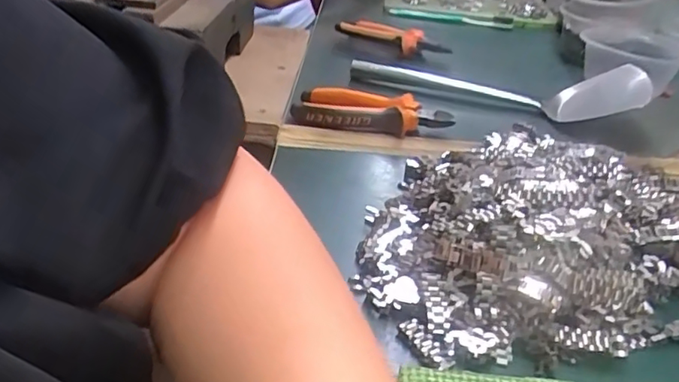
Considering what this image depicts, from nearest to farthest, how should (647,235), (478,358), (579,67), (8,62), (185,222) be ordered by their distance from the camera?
(8,62)
(185,222)
(478,358)
(647,235)
(579,67)

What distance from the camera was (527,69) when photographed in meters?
0.95

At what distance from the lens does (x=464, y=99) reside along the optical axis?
651 millimetres

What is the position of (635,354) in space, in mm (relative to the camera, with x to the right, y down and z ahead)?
(175, 97, 344)

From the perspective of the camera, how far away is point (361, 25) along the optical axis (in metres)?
0.78

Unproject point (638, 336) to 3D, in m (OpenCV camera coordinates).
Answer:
(0.180, 0.088, 0.351)

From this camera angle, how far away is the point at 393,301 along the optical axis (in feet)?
1.15

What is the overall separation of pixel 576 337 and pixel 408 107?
0.951 feet

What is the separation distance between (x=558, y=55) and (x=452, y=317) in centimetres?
66.4

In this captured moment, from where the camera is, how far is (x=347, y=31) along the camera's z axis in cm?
79.9

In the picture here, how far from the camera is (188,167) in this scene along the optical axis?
227 millimetres

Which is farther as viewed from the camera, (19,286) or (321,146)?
(321,146)

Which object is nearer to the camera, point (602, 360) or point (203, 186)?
point (203, 186)

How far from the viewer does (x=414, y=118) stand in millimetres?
554

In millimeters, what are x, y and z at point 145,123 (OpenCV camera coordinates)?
(-75, -26, 225)

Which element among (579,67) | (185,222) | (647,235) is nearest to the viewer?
(185,222)

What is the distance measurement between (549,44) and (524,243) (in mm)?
635

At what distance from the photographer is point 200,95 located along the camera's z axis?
244mm

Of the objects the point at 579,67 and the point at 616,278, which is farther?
the point at 579,67

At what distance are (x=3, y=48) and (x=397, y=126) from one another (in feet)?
1.32

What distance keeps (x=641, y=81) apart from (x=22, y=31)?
0.57m

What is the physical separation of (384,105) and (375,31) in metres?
0.24

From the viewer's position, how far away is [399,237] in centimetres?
40.7
